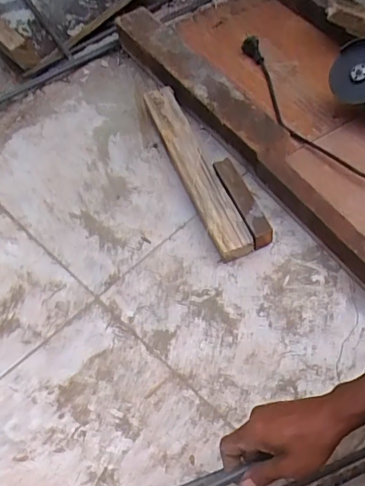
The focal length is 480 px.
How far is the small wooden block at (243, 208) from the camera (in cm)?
76.1
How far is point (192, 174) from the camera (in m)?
0.783
